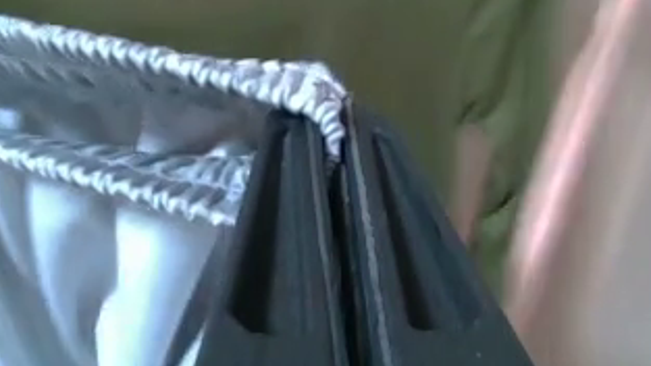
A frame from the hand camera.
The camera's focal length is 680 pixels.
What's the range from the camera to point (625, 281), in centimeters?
62.4

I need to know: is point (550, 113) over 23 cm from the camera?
yes

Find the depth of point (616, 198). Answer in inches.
22.9

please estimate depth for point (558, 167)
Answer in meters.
0.584

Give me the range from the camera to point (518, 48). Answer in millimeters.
526

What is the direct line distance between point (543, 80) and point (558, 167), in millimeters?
83

